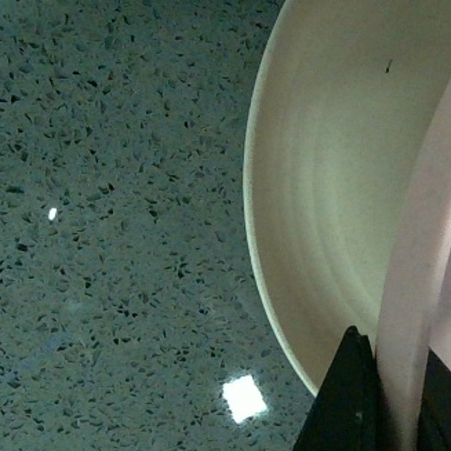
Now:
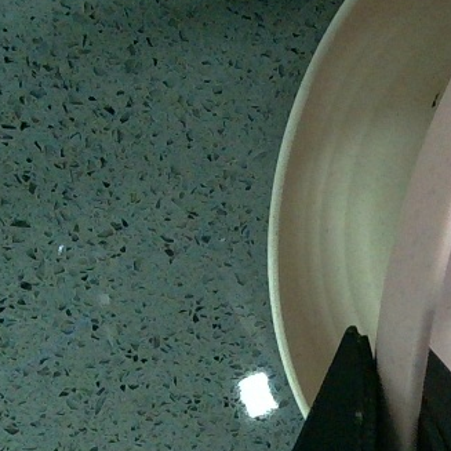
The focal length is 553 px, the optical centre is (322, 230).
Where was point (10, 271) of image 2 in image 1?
[7, 234]
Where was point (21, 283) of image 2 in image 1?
[18, 245]
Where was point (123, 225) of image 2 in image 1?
[110, 189]
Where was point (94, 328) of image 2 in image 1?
[87, 286]
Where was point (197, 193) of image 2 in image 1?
[177, 158]
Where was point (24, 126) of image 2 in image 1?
[14, 99]
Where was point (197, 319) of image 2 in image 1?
[182, 275]
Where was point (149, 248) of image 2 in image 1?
[135, 210]
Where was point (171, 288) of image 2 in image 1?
[157, 247]
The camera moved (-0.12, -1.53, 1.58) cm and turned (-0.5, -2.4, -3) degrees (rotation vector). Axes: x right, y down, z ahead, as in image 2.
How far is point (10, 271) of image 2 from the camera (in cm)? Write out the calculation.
In image 1: (7, 234)
Lens distortion: small
With the camera's turn undone = (7, 234) rotated by (0.5, 2.4, 3) degrees = (37, 214)
Shift in y = 214 - 271 = -57 px
Pixels from centre = 214 - 230 = -16 px
Depth = (focal length * move down - pixels from centre * move ahead) / shift = (553 * (-1.53) - (-16) * 1.58) / (-57) = (-846.09 - (-25.28)) / (-57) = -820.81 / (-57) = 14.4 cm
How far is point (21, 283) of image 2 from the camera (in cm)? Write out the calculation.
In image 1: (18, 245)
Lens distortion: small
With the camera's turn undone = (18, 245) rotated by (0.5, 2.4, 3) degrees = (47, 225)
Shift in y = 225 - 283 = -58 px
Pixels from centre = 225 - 230 = -5 px
Depth = (focal length * move down - pixels from centre * move ahead) / shift = (553 * (-1.53) - (-5) * 1.58) / (-58) = (-846.09 - (-7.9)) / (-58) = -838.19 / (-58) = 14.5 cm
